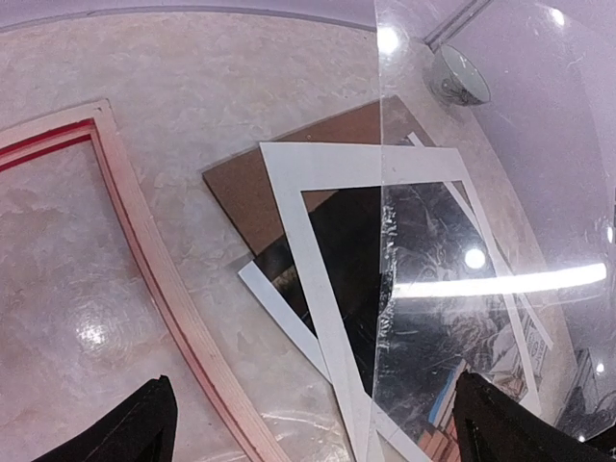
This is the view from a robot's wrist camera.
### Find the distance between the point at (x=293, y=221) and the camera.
Approx. 27.6 centimeters

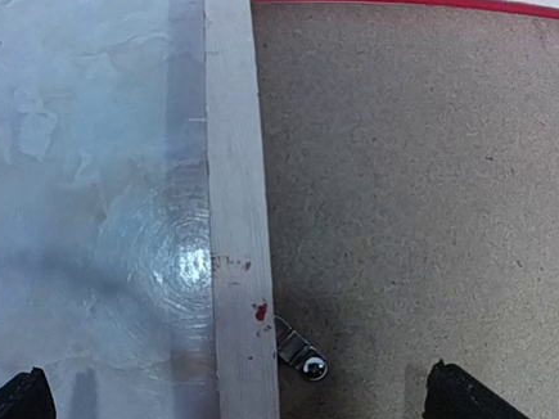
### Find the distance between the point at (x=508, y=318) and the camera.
Approx. 12.9 centimeters

